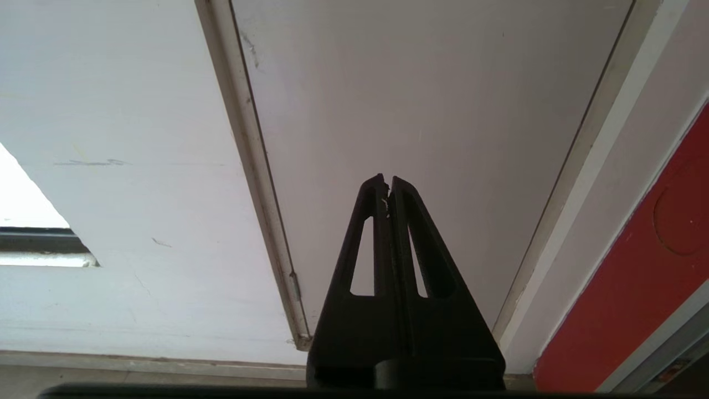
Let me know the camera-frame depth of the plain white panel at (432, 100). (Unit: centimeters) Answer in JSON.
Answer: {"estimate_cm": 53.8}
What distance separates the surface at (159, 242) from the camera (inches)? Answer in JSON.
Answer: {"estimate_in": 29.6}
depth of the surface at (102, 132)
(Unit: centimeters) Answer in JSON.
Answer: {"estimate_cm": 57.8}
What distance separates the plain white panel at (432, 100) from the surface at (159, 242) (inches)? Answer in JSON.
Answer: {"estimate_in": 24.1}
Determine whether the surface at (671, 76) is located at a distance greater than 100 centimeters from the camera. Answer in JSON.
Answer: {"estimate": false}
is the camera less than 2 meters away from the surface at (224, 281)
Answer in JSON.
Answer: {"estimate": true}
